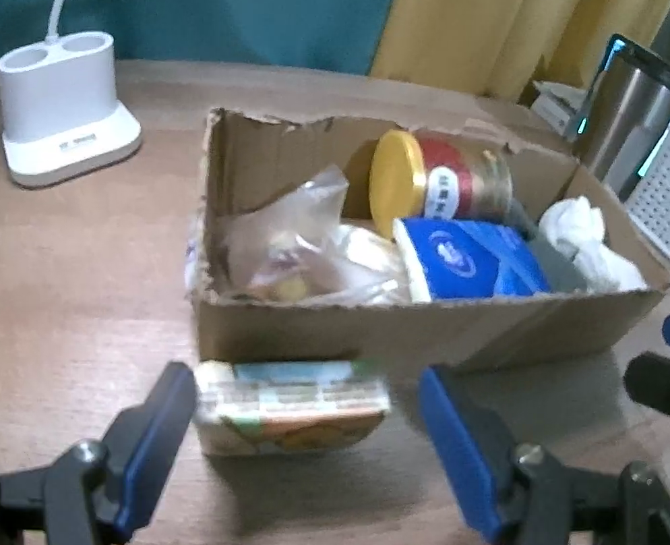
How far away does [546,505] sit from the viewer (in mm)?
60

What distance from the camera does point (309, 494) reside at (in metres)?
0.145

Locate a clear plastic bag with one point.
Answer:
(300, 243)

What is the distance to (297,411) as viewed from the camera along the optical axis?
123 mm

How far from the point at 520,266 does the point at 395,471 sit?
0.111 m

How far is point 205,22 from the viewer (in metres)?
0.367

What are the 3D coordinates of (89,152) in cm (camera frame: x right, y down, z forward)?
(-16.5, -8.1, 23.5)

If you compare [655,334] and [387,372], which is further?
[655,334]

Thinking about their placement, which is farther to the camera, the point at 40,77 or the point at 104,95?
the point at 104,95

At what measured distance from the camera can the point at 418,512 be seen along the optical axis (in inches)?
5.85

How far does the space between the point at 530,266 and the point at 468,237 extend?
0.119 ft

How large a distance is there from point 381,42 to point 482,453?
1.532ft

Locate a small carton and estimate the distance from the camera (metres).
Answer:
(290, 408), 0.123 metres

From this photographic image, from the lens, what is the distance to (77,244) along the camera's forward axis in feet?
0.648

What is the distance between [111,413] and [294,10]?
417mm

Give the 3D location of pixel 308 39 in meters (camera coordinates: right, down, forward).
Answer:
(-0.026, -0.262, 0.412)

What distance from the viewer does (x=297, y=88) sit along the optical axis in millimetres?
395

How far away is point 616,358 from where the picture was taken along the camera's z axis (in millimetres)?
231

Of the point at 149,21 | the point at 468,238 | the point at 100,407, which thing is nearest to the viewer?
the point at 100,407
